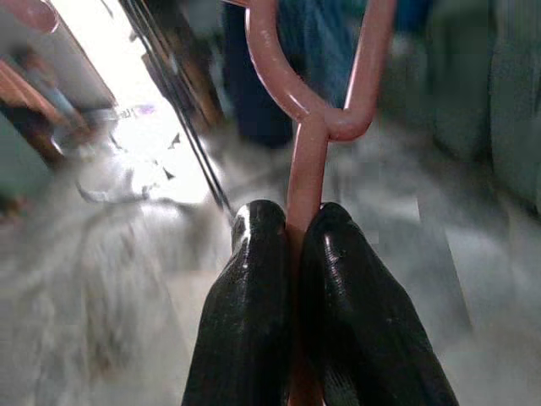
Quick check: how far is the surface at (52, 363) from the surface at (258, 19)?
129.8 centimetres.

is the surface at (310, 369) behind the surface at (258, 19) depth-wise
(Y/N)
N.

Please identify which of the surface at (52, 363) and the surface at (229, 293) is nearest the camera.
The surface at (229, 293).

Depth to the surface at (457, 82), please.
95.5 centimetres.

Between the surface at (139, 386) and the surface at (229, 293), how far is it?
103.0 centimetres.

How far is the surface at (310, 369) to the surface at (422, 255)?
95.0 centimetres.

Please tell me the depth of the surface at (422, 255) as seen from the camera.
93.0 centimetres.

